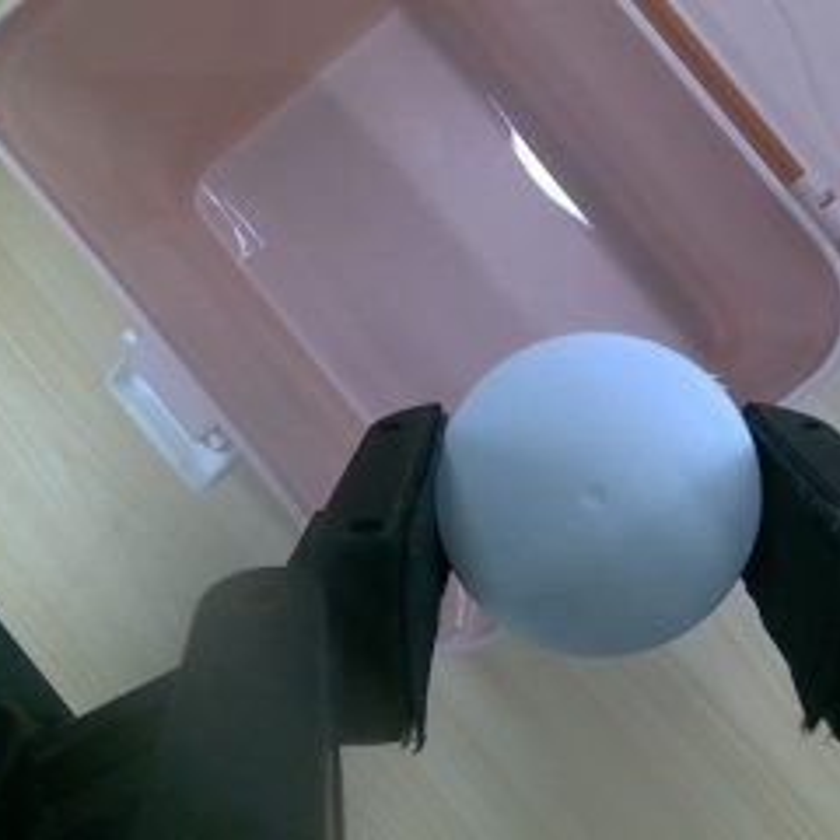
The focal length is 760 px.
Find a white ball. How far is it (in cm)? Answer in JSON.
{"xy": [600, 477], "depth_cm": 8.5}
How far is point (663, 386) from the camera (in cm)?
8.9
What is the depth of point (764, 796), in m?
0.340
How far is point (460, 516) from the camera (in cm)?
8.9
